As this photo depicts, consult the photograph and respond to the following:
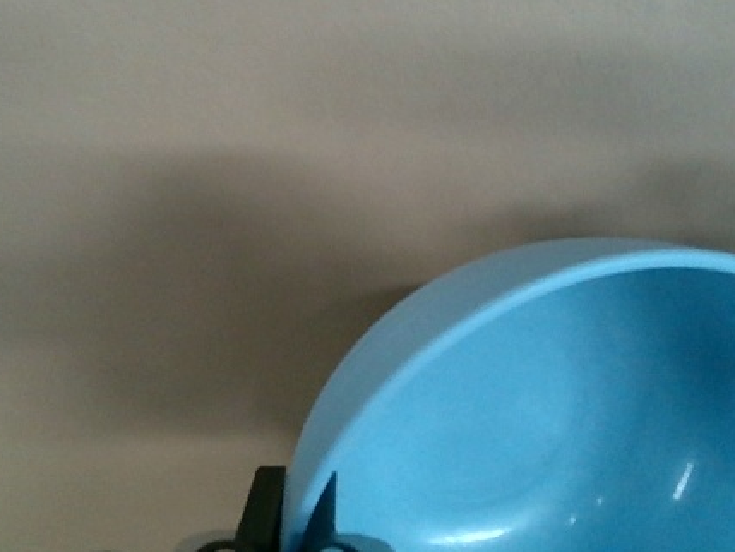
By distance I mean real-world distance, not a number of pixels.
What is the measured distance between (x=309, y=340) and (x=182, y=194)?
3.48 inches

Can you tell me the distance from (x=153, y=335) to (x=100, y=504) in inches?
4.03

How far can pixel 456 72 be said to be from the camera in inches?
10.57

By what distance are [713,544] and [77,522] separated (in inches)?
11.35

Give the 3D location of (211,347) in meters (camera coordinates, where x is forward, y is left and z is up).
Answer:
(0.299, 0.071, -0.032)

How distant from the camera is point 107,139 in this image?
254 mm

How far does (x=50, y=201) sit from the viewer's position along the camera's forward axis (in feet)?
0.853

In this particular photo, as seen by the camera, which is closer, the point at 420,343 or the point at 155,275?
the point at 420,343

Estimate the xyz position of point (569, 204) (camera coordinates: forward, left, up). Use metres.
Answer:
(0.302, -0.090, 0.032)

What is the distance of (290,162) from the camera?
271mm

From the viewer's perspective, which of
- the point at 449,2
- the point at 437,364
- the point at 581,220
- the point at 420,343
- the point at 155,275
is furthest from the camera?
the point at 581,220

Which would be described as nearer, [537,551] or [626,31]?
[537,551]

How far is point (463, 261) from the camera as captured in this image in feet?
1.000

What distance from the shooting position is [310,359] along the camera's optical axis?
311mm

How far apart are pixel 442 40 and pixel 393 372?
18.6cm

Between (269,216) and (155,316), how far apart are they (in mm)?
68

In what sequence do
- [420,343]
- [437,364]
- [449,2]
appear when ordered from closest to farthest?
[420,343]
[437,364]
[449,2]

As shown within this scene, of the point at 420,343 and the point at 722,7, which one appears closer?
the point at 420,343

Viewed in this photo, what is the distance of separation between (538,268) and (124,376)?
23.2cm

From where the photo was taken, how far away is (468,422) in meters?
0.178

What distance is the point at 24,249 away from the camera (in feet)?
0.872

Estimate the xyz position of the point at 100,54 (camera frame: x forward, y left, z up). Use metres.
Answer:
(0.241, 0.099, 0.082)

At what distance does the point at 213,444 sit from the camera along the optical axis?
0.322m
